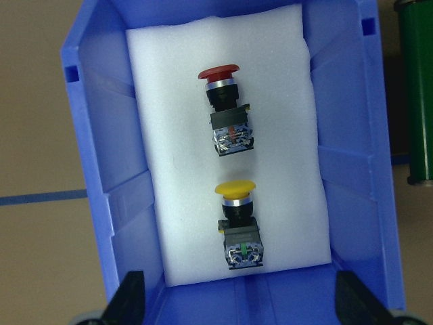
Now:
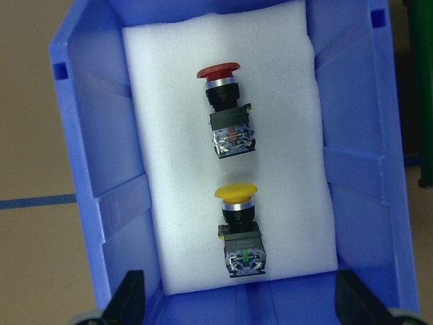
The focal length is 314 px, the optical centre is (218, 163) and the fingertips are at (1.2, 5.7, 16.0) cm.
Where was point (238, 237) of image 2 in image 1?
[238, 231]
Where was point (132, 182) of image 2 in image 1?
[137, 178]
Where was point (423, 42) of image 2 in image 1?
[412, 46]
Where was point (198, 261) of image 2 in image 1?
[199, 254]
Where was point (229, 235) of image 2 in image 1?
[228, 230]
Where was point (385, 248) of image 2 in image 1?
[374, 242]
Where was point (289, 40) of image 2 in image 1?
[286, 42]
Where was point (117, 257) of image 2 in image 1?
[124, 250]
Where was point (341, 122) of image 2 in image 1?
[334, 122]
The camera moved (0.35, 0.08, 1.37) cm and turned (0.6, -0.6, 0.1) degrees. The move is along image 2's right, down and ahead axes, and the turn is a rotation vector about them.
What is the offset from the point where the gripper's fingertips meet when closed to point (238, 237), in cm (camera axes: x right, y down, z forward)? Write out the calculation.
In image 1: (238, 231)
Lens distortion: small
With the camera's turn undone = (238, 231) rotated by (-0.6, 0.6, -0.1) degrees = (241, 234)
Shift in x = 241 - 238 = 3 px, too small to triangulate
Estimated depth ~ 27.4 cm
Right of the camera = (x - centre x) * depth / focal length = (238 - 218) * 27.4 / 314 = 1.7 cm
Down from the camera = (y - centre y) * depth / focal length = (237 - 163) * 27.4 / 314 = 6.5 cm
From the fingertips = (right, down, depth) - fingertips = (1.7, 6.5, 27.4) - (1.2, 5.7, 16.0) = (0.5, 0.8, 11.4) cm
Would closing now pinch that exact spot? no
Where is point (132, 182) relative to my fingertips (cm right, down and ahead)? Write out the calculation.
In image 1: (137, 178)
Lens distortion: small
With the camera's turn undone = (137, 178) rotated by (-0.6, 0.6, -0.1) degrees = (140, 181)
Shift in x = 140 - 132 = 8 px, too small to triangulate
Estimated depth ~ 26.2 cm
Right of the camera = (x - centre x) * depth / focal length = (132 - 218) * 26.2 / 314 = -7.2 cm
Down from the camera = (y - centre y) * depth / focal length = (182 - 163) * 26.2 / 314 = 1.6 cm
From the fingertips = (right, down, depth) - fingertips = (-7.2, 1.6, 26.2) - (1.2, 5.7, 16.0) = (-8.4, -4.1, 10.2) cm
Would closing now pinch that exact spot? no
